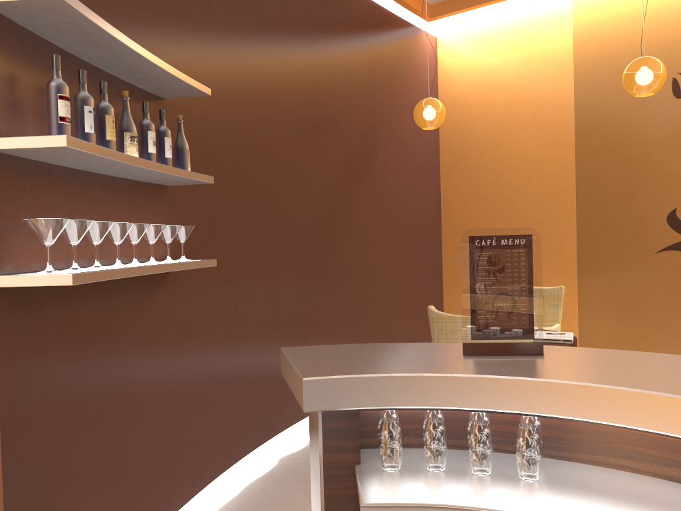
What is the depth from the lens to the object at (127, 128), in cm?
246.5
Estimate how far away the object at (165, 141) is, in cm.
277.7
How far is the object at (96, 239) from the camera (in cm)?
221.0
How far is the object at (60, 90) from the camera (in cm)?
195.4
